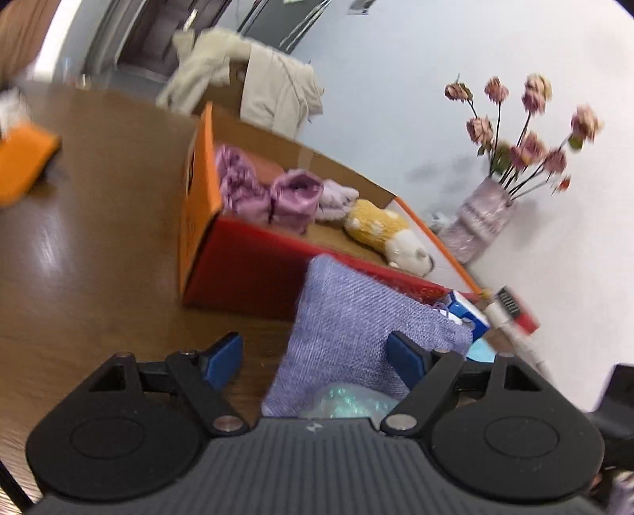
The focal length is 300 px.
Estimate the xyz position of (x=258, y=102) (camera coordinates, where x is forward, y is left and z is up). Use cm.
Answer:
(85.9, 19.0, 53.2)

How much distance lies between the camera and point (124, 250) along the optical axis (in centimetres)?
16.2

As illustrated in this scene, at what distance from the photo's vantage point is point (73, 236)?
0.141m

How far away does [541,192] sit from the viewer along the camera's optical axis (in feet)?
2.032

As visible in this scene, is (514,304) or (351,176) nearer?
(351,176)

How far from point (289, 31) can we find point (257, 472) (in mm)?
2964

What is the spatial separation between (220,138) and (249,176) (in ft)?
0.346

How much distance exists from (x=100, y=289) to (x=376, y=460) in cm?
15.9

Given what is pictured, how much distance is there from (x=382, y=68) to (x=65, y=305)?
1571 millimetres

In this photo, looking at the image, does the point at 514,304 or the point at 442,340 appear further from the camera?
the point at 514,304

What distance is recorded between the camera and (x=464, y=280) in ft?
1.097

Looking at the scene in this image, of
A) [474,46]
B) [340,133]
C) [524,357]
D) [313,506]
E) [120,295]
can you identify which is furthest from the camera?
[340,133]

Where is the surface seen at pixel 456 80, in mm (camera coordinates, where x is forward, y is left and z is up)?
(877, -537, 705)

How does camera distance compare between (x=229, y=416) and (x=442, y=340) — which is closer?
(x=229, y=416)

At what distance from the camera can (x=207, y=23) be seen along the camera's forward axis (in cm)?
278.2

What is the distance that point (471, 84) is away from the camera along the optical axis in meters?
0.825

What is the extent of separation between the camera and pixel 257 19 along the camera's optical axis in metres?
1.908

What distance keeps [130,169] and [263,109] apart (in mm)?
779

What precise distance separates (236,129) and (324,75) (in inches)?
68.72

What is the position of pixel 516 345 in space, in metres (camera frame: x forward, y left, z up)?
(0.516, -0.431, -0.174)

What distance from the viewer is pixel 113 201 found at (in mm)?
184

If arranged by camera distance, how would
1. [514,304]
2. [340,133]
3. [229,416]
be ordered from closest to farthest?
[229,416]
[514,304]
[340,133]

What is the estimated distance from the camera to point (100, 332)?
117 millimetres
